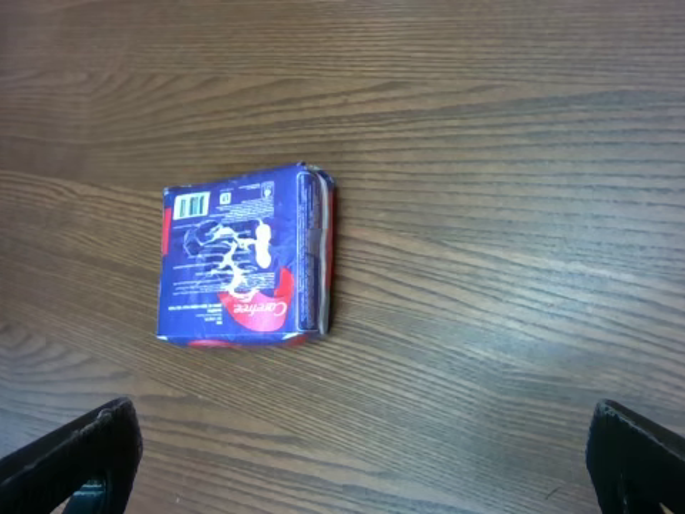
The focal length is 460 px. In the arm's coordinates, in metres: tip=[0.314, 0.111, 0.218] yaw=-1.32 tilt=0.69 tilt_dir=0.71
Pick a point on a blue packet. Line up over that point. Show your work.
Blue packet: at (246, 223)
Spot straight below the gripper: (480, 367)
Gap right in the picture ≈ -0.149 m
Gap up in the picture ≈ 0.096 m
Picture right, in the arm's axes = (cos(yaw), sin(yaw)) = (cos(-1.32), sin(-1.32)) = (0.248, -0.969)
Picture up, in the arm's axes = (-sin(yaw), cos(yaw)) = (0.969, 0.248)
Move = gap right * picture right + gap up * picture up = -0.149 * (0.248, -0.969) + 0.096 * (0.969, 0.248) = (0.056, 0.168) m
New position = tip + move = (0.314, 0.111) + (0.056, 0.168) = (0.370, 0.279) m
Distance to move = sqrt(0.056^2 + 0.168^2) = 0.177 m
Lined up before moving (within 0.02 m)? 0.177 >= 0.02, so no
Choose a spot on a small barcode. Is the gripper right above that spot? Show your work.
Small barcode: at (191, 204)
Spot straight below the gripper: (480, 367)
Gap right in the picture ≈ -0.200 m
Gap up in the picture ≈ 0.114 m
Picture right, in the arm's axes = (cos(yaw), sin(yaw)) = (cos(-1.32), sin(-1.32)) = (0.248, -0.969)
Picture up, in the arm's axes = (-sin(yaw), cos(yaw)) = (0.969, 0.248)
Move = gap right * picture right + gap up * picture up = -0.200 * (0.248, -0.969) + 0.114 * (0.969, 0.248) = (0.061, 0.222) m
New position = tip + move = (0.314, 0.111) + (0.061, 0.222) = (0.375, 0.333) m
Distance to move = sqrt(0.061^2 + 0.222^2) = 0.230 m
Lined up (within 0.02 m)? 0.230 >= 0.02, so no
